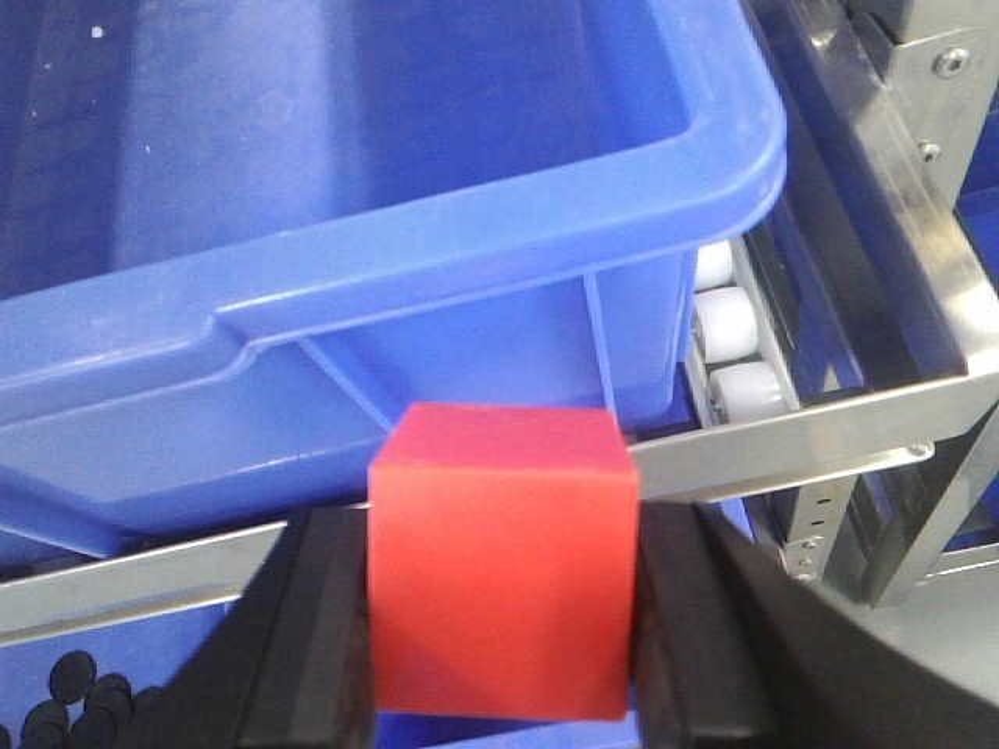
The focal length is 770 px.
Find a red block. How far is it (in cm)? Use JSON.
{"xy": [504, 507], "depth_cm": 9.4}
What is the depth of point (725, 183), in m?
0.146
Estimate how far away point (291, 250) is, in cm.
15.5
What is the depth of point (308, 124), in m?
0.406
